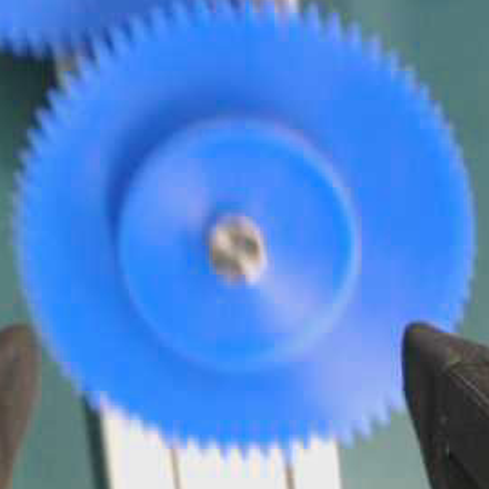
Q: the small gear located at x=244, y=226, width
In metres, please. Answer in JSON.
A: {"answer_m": 0.103}
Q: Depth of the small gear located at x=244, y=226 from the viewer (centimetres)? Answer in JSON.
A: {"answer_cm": 24.6}
